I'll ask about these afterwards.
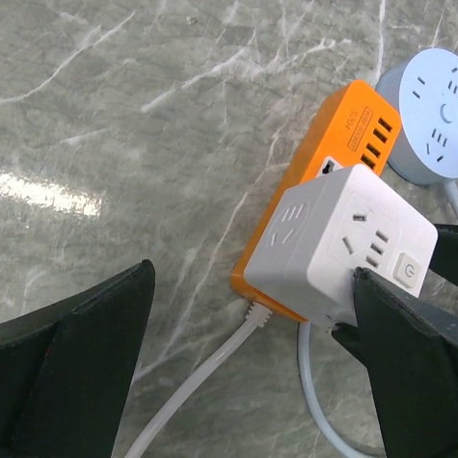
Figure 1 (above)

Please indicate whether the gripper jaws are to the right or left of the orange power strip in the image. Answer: left
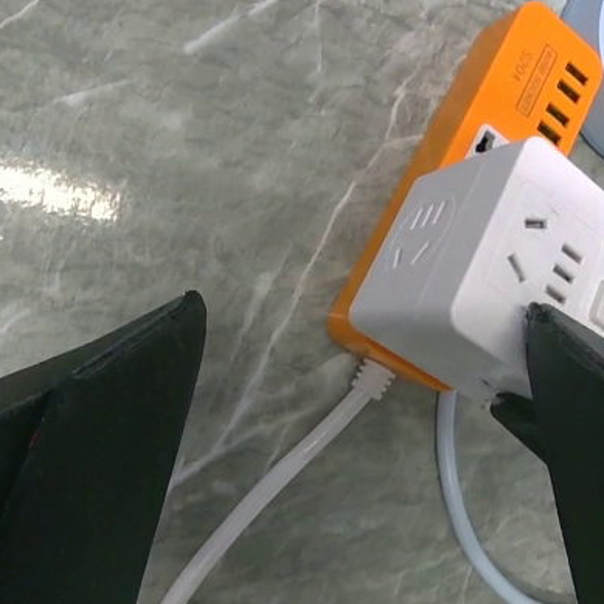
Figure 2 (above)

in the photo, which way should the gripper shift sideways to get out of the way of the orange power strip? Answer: left
